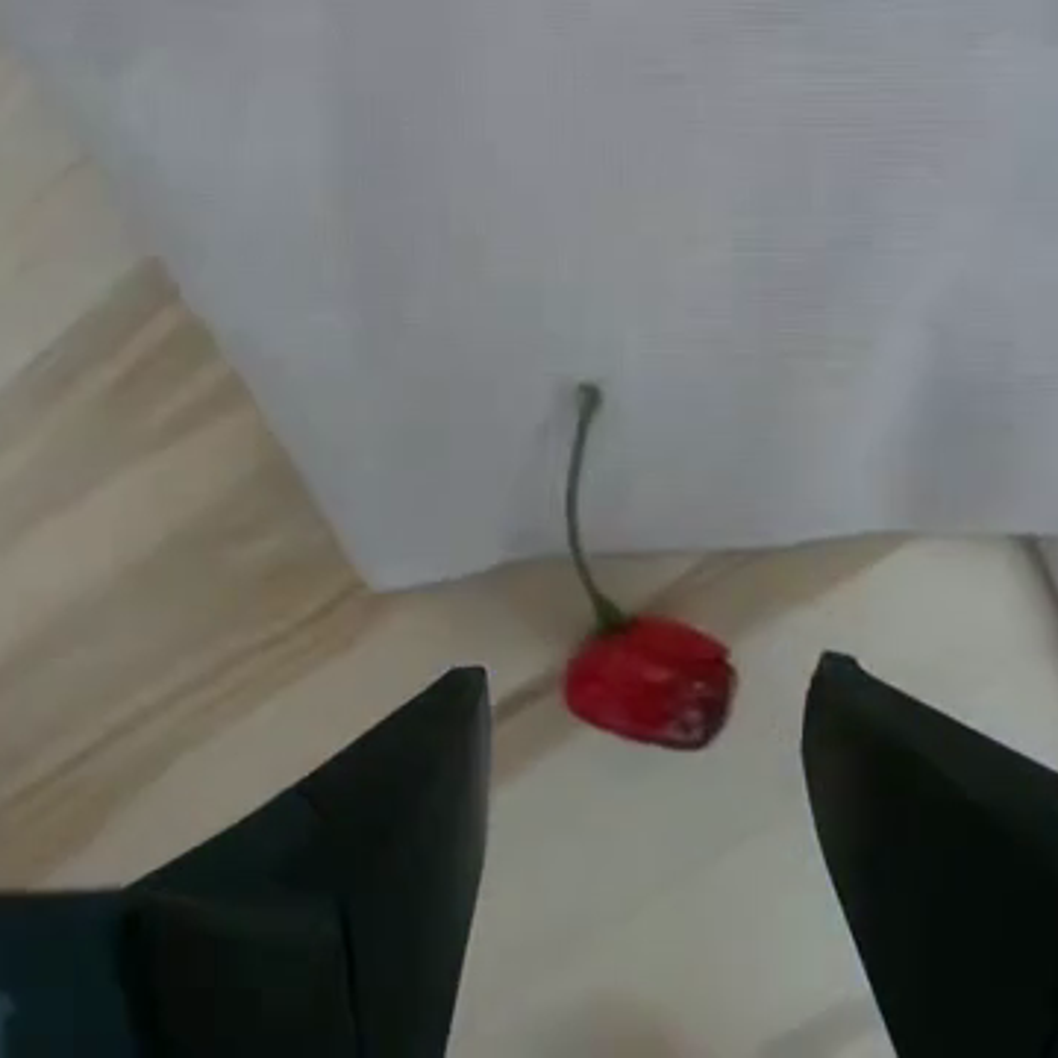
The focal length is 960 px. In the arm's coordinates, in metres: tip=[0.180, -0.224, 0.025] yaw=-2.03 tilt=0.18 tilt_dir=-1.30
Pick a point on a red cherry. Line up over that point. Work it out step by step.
Red cherry: pixel (650, 683)
Where the gripper would land: (588, 610)
Gap right in the picture ≈ 0.008 m
Gap up in the picture ≈ -0.009 m
Picture right, in the arm's axes = (cos(yaw), sin(yaw)) = (cos(-2.03), sin(-2.03)) = (-0.443, -0.896)
Picture up, in the arm's axes = (-sin(yaw), cos(yaw)) = (0.896, -0.443)
Move = gap right × picture right + gap up × picture up = 0.008 × (-0.443, -0.896) + (-0.009) × (0.896, -0.443) = (-0.012, -0.003) m
Target = tip + move = (0.180, -0.224) + (-0.012, -0.003) = (0.168, -0.227) m
Length of the move = √((-0.012)² + (-0.003)²) = 0.012 m
Already lined up (within 0.02 m)? 0.012 < 0.02, so yes
